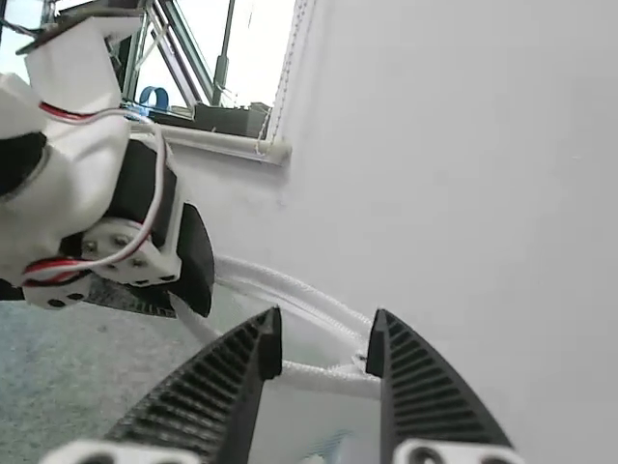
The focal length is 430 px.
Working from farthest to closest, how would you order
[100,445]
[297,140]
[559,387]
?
[297,140] → [559,387] → [100,445]

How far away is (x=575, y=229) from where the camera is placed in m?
0.408

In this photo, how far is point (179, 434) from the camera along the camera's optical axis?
0.078 metres

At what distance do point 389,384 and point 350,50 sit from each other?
1.939 feet

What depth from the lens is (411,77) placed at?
546 mm

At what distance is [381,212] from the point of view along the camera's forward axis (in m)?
0.558

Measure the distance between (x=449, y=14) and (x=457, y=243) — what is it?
0.898 ft

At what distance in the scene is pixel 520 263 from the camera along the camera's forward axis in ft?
1.444

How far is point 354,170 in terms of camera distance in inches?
23.29

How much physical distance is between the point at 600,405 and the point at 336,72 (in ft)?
1.654

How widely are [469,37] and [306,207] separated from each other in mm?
303

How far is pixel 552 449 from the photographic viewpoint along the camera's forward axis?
408mm

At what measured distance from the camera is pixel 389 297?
1.776ft

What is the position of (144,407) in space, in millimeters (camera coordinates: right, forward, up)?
(-33, 84, -34)

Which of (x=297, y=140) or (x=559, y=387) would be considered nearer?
(x=559, y=387)

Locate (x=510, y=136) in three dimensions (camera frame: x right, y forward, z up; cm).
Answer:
(20.4, 46.2, 10.1)

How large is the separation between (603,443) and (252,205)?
551 mm

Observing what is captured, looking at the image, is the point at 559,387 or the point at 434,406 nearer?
the point at 434,406

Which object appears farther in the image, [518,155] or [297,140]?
[297,140]

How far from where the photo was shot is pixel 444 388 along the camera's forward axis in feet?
0.314

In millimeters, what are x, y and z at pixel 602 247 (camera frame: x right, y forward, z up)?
(254, 390, -14)

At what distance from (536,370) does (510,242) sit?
12.7 cm

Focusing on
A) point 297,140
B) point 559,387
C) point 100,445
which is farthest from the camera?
point 297,140
